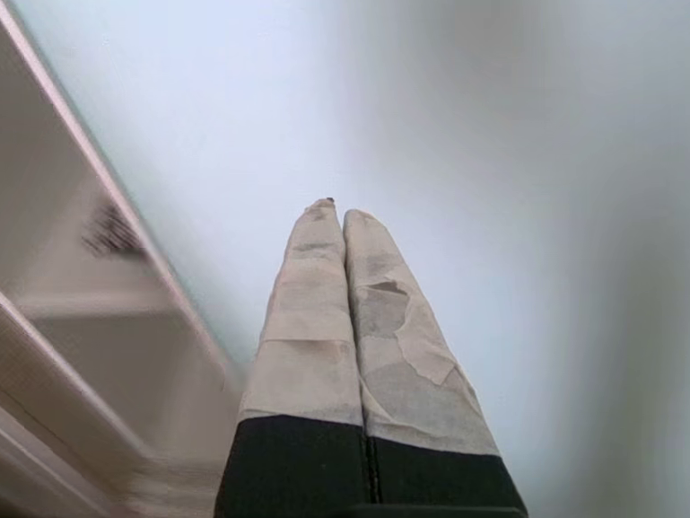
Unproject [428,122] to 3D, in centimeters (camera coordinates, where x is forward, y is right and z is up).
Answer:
(36.2, 5.0, 8.4)

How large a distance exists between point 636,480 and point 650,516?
98 mm

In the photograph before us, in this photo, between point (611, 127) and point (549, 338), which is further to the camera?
point (549, 338)

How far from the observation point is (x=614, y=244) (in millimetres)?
414

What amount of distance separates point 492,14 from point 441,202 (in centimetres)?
13.0

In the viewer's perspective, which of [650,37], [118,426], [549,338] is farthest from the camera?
[118,426]

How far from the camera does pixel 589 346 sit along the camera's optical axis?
0.495 meters

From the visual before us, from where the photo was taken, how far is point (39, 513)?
0.924 m

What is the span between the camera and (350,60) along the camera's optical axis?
0.337m

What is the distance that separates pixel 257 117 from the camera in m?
0.371

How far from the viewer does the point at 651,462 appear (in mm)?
619

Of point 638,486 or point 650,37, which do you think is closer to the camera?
point 650,37

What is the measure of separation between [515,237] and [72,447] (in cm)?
74.4

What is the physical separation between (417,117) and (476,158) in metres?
0.048

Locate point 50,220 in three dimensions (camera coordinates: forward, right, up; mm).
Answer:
(802, -428, 56)

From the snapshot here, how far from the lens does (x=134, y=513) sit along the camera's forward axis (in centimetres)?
96.7

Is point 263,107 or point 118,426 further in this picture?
point 118,426

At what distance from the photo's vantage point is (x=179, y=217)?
1.458ft

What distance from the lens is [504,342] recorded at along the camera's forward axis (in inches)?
19.86

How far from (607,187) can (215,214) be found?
0.270m

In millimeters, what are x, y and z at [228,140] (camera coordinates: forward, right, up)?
(387, -80, 80)

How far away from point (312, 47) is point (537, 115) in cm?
13.7

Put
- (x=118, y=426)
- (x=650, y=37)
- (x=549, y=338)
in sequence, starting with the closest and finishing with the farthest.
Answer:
1. (x=650, y=37)
2. (x=549, y=338)
3. (x=118, y=426)
